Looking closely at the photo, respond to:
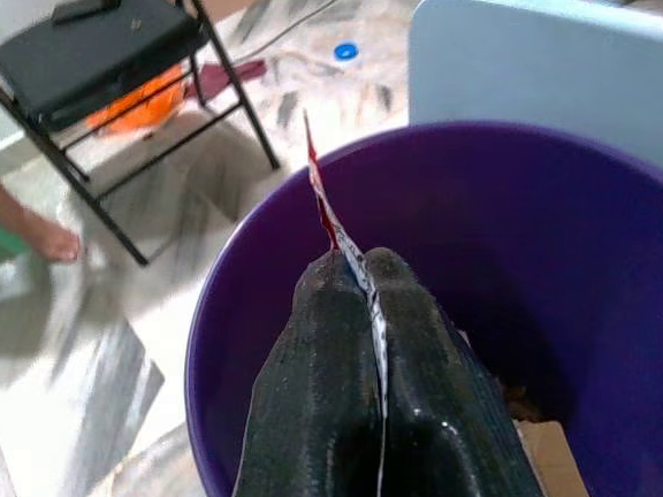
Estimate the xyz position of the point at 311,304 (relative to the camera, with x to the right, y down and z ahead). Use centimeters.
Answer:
(-0.3, 0.8, 6.9)

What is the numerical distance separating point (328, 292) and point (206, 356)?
0.622 feet

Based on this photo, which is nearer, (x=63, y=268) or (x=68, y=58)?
(x=68, y=58)

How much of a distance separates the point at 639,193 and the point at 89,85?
2.941 ft

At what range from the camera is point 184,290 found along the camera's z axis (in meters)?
1.033

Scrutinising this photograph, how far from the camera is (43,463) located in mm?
871

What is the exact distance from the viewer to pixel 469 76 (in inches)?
13.78

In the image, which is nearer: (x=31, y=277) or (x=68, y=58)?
(x=68, y=58)

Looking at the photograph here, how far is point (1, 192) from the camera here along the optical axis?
1001mm

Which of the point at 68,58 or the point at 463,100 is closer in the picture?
the point at 463,100

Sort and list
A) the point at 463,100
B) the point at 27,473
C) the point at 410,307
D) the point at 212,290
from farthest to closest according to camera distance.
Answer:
the point at 27,473 > the point at 463,100 > the point at 212,290 > the point at 410,307

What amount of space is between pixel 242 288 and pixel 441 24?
242mm

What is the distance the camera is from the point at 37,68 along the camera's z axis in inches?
34.95

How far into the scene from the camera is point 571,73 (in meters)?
0.290

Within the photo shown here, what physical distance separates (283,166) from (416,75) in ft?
2.775

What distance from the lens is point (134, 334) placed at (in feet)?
3.265

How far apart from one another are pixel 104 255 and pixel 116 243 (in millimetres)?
43

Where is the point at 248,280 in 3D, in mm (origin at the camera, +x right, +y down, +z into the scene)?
(-50, 19, 280)

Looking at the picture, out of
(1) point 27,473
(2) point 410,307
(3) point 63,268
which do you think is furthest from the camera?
(3) point 63,268

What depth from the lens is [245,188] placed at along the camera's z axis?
46.82 inches

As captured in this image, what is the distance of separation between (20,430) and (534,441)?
0.967 metres

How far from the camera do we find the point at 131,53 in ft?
2.865

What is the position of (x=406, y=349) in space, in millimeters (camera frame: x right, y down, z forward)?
(10, 13, 63)
